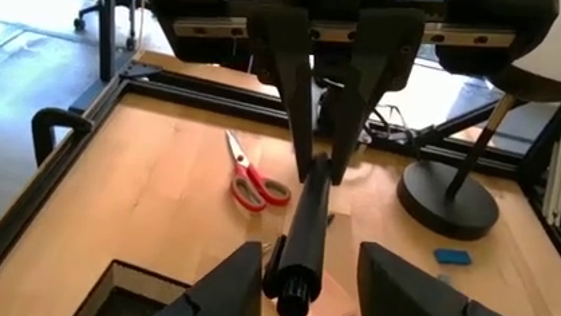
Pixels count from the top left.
[request] Between the point at x=18, y=143 and the point at x=176, y=102, what's the distance (inches)?
[reply] ~56.0 inches
[request] How much more remote from the camera is the point at x=18, y=143 than the point at x=133, y=277 (inches)?
[reply] ~55.1 inches
[request] I need the actual distance from the point at x=554, y=265 to the point at x=113, y=107, not the on-screen one. Measure in inches.
[reply] ~27.8 inches
[request] The point at x=482, y=221 to the point at x=313, y=180, how far (inches)?
[reply] ~21.7 inches
[request] the depth at the point at x=554, y=265 (inches)?
[reply] ~24.8 inches
